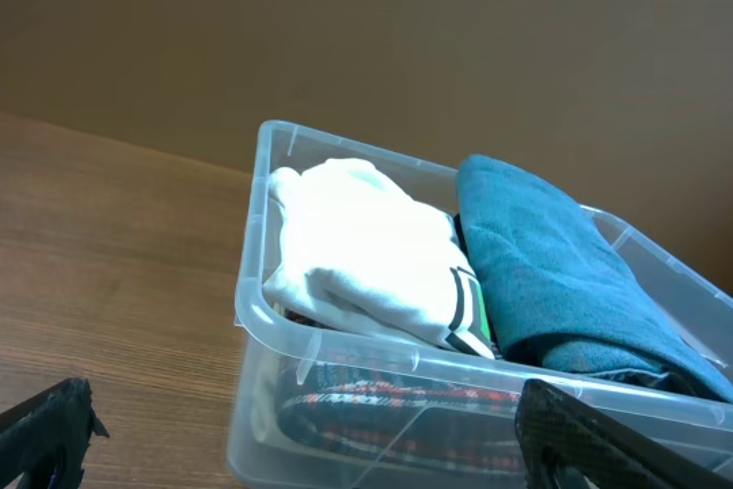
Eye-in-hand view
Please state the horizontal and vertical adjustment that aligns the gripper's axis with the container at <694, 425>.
7.4 inches right and 3.9 inches down
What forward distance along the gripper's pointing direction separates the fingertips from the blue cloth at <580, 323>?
5.7 inches
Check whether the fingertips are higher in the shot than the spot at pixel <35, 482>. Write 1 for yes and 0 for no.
1
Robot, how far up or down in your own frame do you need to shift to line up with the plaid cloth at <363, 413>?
3.4 inches down
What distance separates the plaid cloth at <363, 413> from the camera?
8.0 inches
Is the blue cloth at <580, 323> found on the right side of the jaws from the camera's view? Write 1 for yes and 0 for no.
1
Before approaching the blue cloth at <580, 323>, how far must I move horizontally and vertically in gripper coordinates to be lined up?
6.4 inches right and 3.3 inches down
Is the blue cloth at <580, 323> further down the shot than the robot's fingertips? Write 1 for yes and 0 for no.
0
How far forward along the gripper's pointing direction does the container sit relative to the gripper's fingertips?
3.2 inches
